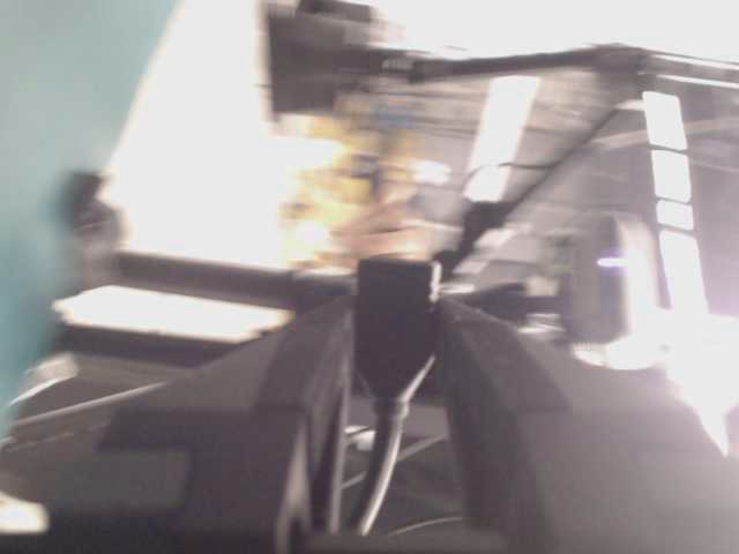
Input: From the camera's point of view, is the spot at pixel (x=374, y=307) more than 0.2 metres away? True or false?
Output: false
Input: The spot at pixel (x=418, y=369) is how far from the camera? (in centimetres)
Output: 15.6 centimetres from the camera.
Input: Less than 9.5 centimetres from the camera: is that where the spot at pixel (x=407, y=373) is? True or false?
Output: false
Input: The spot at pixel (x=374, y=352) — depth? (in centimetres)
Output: Maybe 15.6 centimetres.
